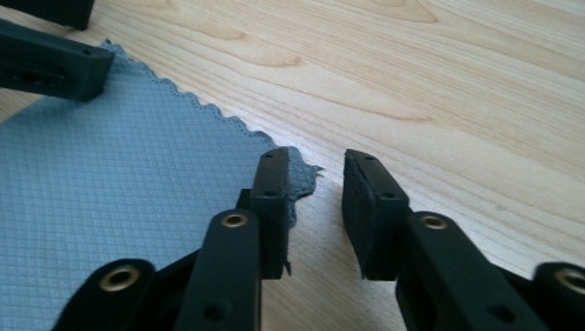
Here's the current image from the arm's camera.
In terms of distance to the camera, between point <254, 130> and point <411, 21> the larger belongs to point <411, 21>.
In terms of distance to the camera, between point <560, 55> and point <91, 156> the larger belongs to point <560, 55>.
In terms of distance to the camera, between point <330, 26> and point <309, 124> the larger belongs to point <330, 26>.
The distance between the lens and point <438, 248> is 6.0 cm.
Measured in 3D, the distance from point <91, 156> to point <438, 248> is 13.0 cm.
Point <411, 21> and point <254, 130> are 10.3 cm apart.
